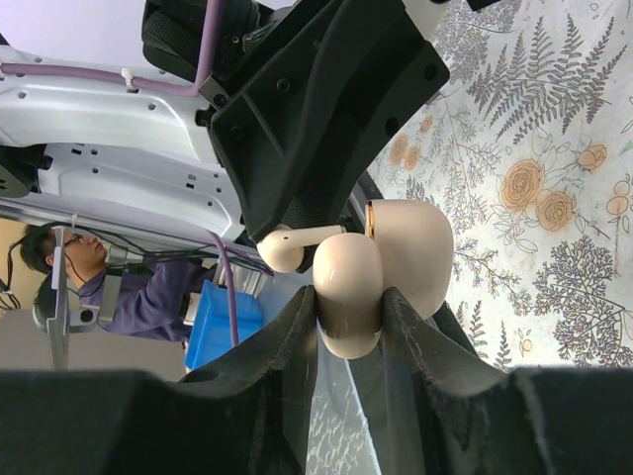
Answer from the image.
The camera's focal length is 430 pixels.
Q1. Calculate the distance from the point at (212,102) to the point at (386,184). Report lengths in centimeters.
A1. 33.3 cm

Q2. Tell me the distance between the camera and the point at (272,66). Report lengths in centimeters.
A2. 18.7 cm

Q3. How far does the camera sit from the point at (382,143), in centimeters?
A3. 18.9 cm

